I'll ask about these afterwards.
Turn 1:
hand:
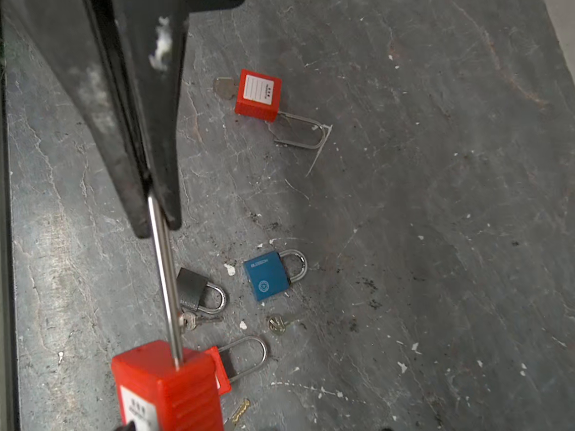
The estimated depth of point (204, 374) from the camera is 3.9 inches.
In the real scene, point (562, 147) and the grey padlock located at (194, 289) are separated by 19.6 inches, point to point.
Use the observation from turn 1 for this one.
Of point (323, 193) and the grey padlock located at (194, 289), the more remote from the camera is point (323, 193).
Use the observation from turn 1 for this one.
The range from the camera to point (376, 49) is 17.9 inches.
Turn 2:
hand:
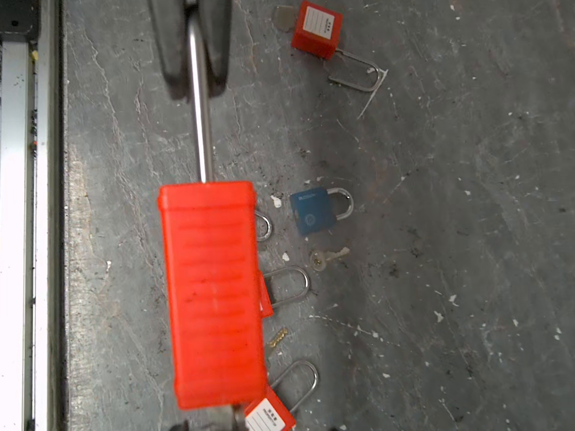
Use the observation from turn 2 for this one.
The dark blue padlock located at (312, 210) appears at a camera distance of 13.0 inches.
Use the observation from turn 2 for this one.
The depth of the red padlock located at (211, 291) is 2.7 inches.
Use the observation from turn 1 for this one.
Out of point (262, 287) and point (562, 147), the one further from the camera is point (562, 147).
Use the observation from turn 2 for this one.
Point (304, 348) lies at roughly 12.3 inches from the camera.
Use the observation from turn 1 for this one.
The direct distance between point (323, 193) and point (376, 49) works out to 7.8 inches.
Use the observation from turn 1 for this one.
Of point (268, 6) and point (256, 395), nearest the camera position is point (256, 395).
